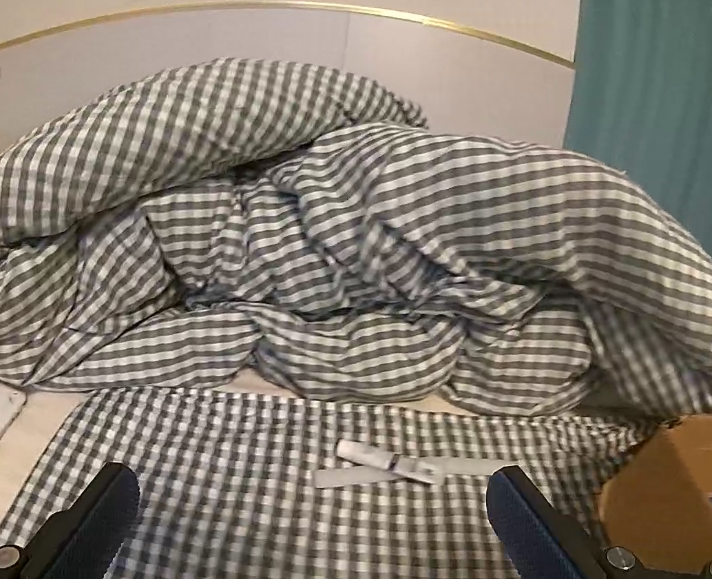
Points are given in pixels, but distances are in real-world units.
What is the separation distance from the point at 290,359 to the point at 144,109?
311 mm

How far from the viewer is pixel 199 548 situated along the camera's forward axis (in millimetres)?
299

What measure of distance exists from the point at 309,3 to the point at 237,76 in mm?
845

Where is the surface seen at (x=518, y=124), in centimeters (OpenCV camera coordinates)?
(51.7, -53.1, 120.9)

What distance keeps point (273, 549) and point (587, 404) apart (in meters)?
0.447

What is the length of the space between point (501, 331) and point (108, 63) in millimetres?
1319

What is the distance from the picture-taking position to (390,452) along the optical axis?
1.348 ft

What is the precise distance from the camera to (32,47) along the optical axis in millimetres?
941

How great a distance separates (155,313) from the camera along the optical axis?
1.645 feet

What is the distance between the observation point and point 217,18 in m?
1.017

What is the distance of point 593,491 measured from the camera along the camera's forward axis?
0.400 metres

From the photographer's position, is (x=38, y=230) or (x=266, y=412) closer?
(x=38, y=230)

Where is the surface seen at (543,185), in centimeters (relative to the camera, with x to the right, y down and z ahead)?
(18.7, -10.8, 38.7)

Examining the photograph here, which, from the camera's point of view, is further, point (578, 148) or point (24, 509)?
point (578, 148)

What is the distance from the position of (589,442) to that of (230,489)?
17.21 inches

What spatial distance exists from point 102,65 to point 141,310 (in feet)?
3.477

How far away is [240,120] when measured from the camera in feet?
1.354

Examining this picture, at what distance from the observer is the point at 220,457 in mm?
399

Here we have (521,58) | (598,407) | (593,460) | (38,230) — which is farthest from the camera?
(521,58)

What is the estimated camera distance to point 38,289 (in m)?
0.354

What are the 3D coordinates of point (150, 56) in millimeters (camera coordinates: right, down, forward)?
(-589, -732, 1043)

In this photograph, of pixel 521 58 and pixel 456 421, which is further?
pixel 521 58

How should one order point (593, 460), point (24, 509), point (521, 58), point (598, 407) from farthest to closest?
point (521, 58), point (598, 407), point (593, 460), point (24, 509)
